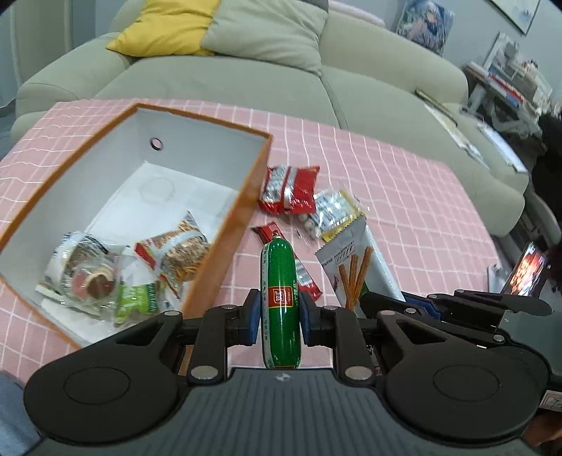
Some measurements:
<question>Estimate depth: the green sausage. Round it. Say it as you would aloud.</question>
<answer>thirteen centimetres</answer>
<question>Give an estimate of the distance between the point at (394, 202) and the small green packet at (137, 298). Round it. Say it as you would aloud.</question>
<answer>forty-four centimetres</answer>
